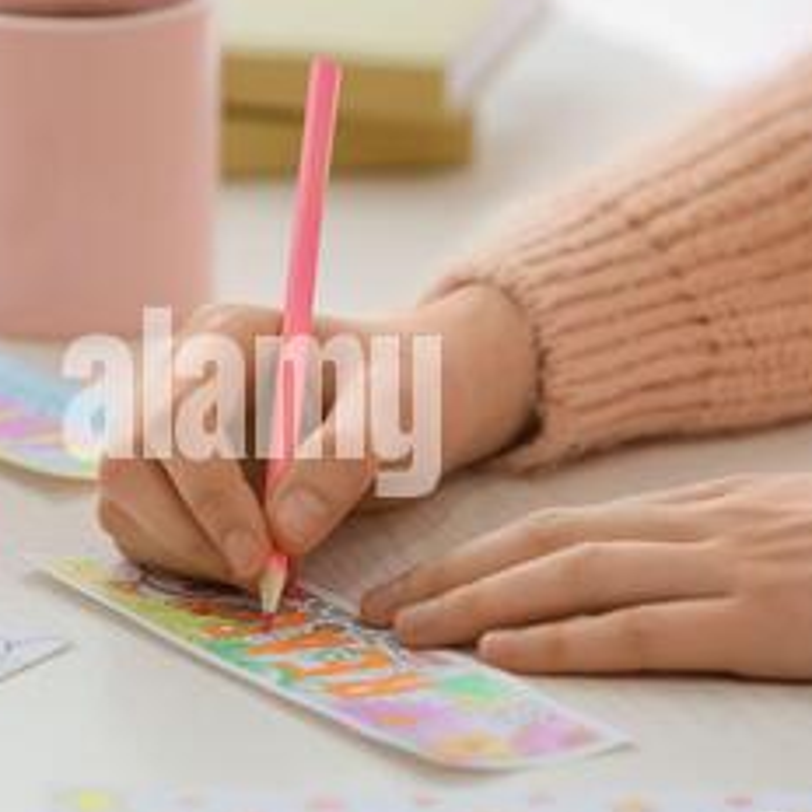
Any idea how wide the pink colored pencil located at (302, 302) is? 0.7 cm
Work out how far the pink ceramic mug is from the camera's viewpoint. 124.7 cm
